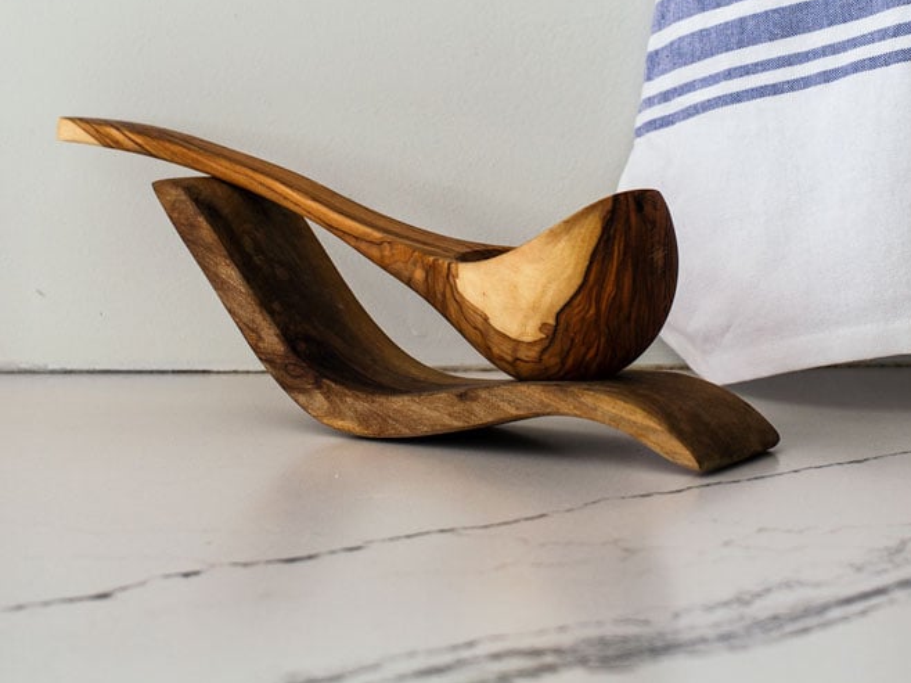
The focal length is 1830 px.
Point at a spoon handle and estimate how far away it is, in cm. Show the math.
Location: (270, 187)
Opposite edges: (67, 117), (499, 250)
Size in pixels = √((499 − 67)² + (250 − 117)²) = 452 px
Real size ≈ 17.5 cm
Distance from the camera = focal length × real size / size in pixels = 1830 × 17.5 / 452 = 70.9 cm
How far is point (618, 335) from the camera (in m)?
0.65
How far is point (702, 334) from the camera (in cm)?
75.8
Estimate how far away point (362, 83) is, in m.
0.82
